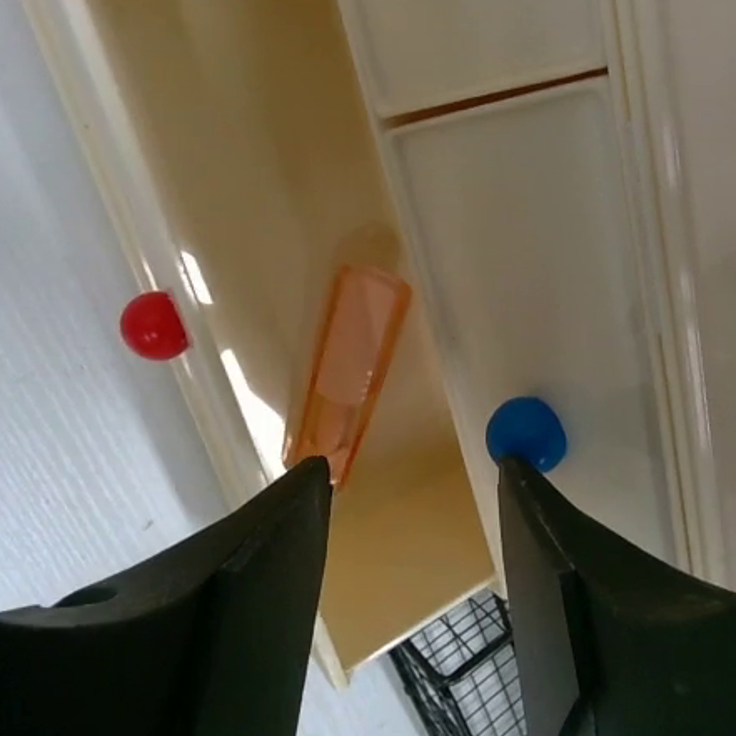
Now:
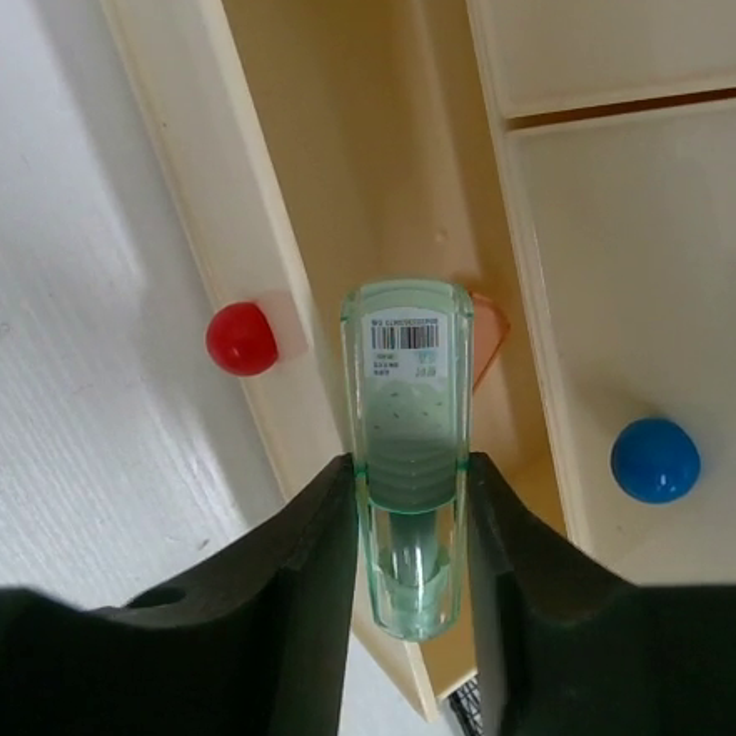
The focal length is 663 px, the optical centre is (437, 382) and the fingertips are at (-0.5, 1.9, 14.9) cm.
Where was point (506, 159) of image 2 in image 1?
[386, 156]
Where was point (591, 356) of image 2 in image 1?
[479, 339]
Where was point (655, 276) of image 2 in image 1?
[508, 260]
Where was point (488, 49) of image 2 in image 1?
[360, 53]
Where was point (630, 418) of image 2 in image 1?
[512, 397]
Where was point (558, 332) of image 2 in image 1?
[449, 317]
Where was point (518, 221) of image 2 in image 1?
[402, 212]
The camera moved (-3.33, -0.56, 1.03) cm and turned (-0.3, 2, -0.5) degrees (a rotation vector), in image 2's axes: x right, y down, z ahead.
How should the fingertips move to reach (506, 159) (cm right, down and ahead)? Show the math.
In image 1: (386, 156)
Lens distortion: small
With the camera's turn undone = (386, 156) rotated by (0.3, -2, 0.5) degrees = (365, 151)
Shift in x = 365 - 506 = -141 px
Pixels from centre = 365 - 437 = -72 px
Depth = (focal length * move right - pixels from centre * move ahead) / shift = (663 * (-3.33) - (-72) * 1.03) / (-141) = (-2207.79 - (-74.16)) / (-141) = -2133.63 / (-141) = 15.1 cm
Right of the camera = (x - centre x) * depth / focal length = (506 - 437) * 15.1 / 663 = 1.6 cm
Down from the camera = (y - centre y) * depth / focal length = (159 - 382) * 15.1 / 663 = -5.1 cm
Offset = (right, down, depth) - fingertips = (1.6, -5.1, 15.1) - (-0.5, 1.9, 14.9) = (2.1, -7.0, 0.2) cm
Between the fingers? no
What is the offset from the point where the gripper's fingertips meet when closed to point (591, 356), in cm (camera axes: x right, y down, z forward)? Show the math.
In image 1: (479, 339)
Lens distortion: small
With the camera's turn undone = (479, 339) rotated by (0.3, -2, 0.5) degrees = (456, 336)
Shift in x = 456 - 591 = -135 px
Pixels from centre = 456 - 437 = 19 px
Depth = (focal length * move right - pixels from centre * move ahead) / shift = (663 * (-3.33) - 19 * 1.03) / (-135) = (-2207.79 - 19.57) / (-135) = -2227.36 / (-135) = 16.5 cm
Right of the camera = (x - centre x) * depth / focal length = (591 - 437) * 16.5 / 663 = 3.8 cm
Down from the camera = (y - centre y) * depth / focal length = (356 - 382) * 16.5 / 663 = -0.6 cm
Offset = (right, down, depth) - fingertips = (3.8, -0.6, 16.5) - (-0.5, 1.9, 14.9) = (4.3, -2.5, 1.6) cm
Between the fingers? no
